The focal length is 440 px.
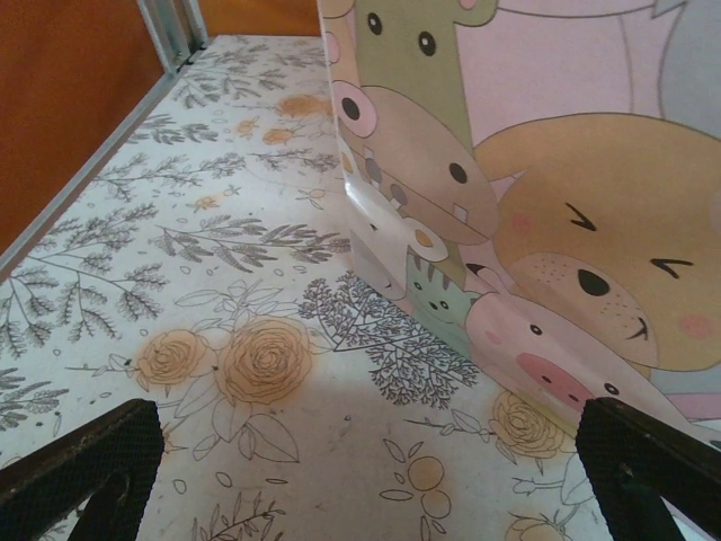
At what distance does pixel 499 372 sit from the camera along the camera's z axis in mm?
162

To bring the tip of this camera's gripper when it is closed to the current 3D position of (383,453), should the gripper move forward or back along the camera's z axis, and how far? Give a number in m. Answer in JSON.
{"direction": "forward", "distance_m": 0.061}

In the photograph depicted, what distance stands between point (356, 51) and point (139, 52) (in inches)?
14.52

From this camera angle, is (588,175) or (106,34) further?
(106,34)

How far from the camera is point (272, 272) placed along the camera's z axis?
0.213 meters

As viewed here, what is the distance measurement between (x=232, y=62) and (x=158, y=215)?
0.182 meters

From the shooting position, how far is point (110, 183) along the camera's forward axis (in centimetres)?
26.6

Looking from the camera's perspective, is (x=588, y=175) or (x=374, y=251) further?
(x=374, y=251)

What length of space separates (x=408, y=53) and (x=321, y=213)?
0.474 feet

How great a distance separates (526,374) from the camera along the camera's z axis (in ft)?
0.474

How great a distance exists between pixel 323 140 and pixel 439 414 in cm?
18.9

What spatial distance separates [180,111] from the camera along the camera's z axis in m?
0.316

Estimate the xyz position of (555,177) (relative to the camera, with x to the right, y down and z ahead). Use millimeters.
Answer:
(39, -18, 88)

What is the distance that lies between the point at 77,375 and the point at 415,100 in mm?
176

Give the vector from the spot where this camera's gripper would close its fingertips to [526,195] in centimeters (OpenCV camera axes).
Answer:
(3.5, -4.9, 0.0)

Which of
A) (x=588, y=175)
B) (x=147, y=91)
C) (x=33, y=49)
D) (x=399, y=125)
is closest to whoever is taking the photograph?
(x=588, y=175)

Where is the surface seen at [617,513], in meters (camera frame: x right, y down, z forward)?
(0.048, 0.046, 0.082)

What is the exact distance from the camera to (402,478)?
151 mm

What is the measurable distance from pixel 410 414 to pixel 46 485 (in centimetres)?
12.2

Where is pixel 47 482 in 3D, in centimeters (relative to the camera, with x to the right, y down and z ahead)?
(-4.6, 3.1, 6.4)

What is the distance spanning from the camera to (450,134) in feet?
0.338

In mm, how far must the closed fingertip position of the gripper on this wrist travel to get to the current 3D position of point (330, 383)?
81

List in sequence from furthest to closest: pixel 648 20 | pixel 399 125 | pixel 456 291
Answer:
pixel 456 291 > pixel 399 125 > pixel 648 20

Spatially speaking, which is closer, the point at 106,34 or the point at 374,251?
the point at 374,251

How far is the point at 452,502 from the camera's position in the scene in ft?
0.476

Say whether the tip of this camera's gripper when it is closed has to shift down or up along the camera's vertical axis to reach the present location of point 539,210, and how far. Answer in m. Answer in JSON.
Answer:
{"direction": "up", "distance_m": 0.046}

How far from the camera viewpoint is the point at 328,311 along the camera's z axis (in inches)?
7.75
